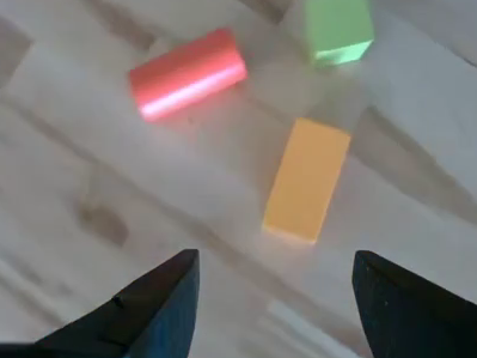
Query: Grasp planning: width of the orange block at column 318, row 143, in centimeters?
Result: 2.9 cm.
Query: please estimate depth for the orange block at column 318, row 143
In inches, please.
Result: 7.9 in.
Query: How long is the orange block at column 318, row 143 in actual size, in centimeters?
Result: 5.9 cm.
